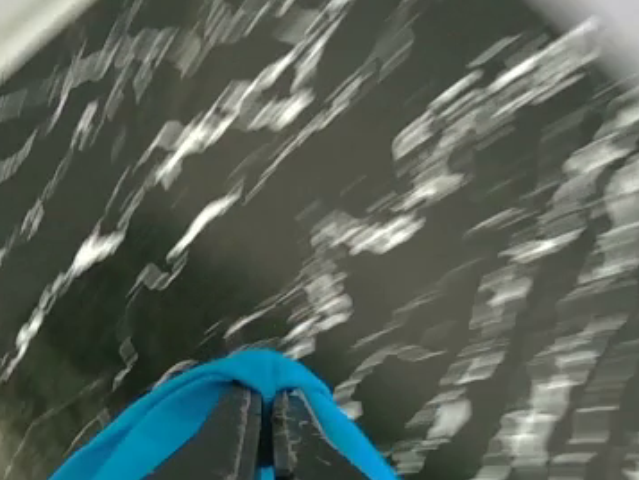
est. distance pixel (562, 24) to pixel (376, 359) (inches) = 12.7
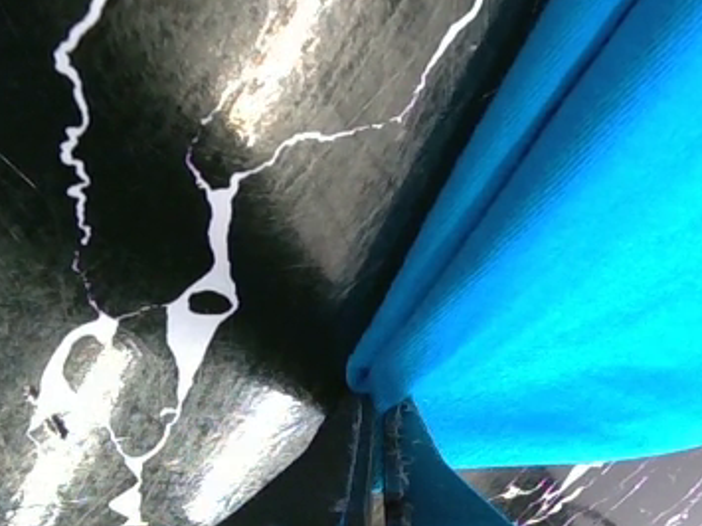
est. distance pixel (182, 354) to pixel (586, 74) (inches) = 2.9
